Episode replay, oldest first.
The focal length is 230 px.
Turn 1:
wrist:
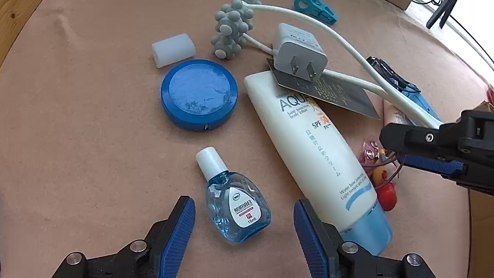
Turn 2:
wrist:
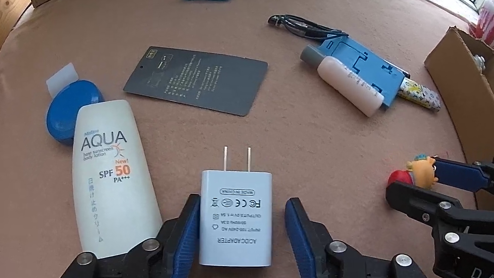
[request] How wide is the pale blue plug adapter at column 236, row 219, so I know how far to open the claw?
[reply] 0.034 meters.
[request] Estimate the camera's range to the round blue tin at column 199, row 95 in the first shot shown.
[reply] 0.140 meters.
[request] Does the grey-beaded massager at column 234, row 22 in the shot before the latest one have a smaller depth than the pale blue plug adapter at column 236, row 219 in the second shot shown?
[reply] Nope.
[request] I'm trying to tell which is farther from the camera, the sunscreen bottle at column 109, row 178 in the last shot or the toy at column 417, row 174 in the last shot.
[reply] The toy.
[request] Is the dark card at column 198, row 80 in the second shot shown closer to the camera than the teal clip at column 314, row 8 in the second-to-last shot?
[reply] Yep.
